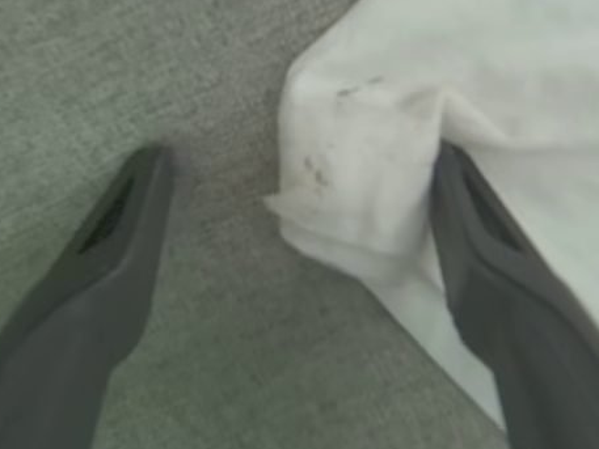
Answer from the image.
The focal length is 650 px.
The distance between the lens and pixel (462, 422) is 113mm.
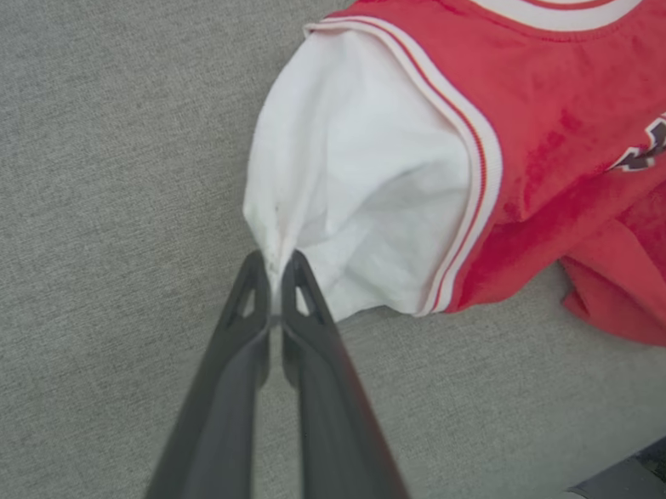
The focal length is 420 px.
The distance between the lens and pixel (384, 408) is 201mm.
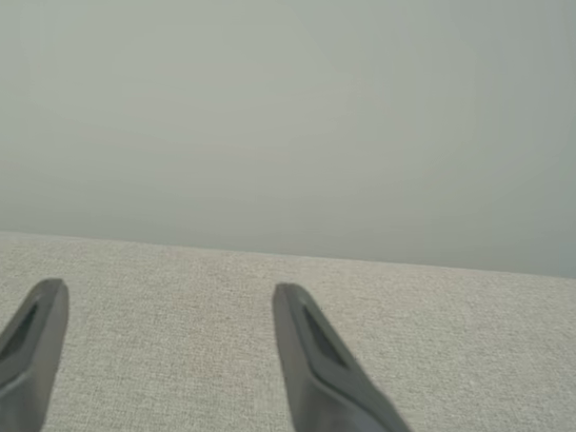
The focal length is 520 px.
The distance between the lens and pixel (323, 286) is 426mm.
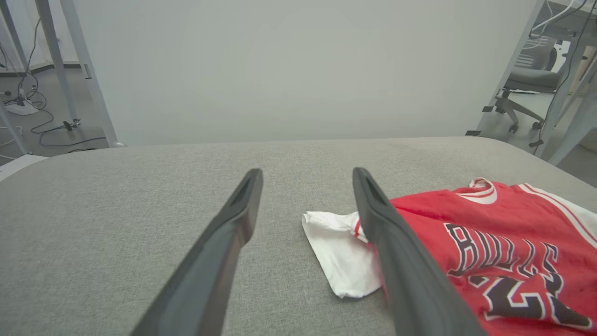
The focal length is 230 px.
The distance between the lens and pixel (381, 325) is 185mm.
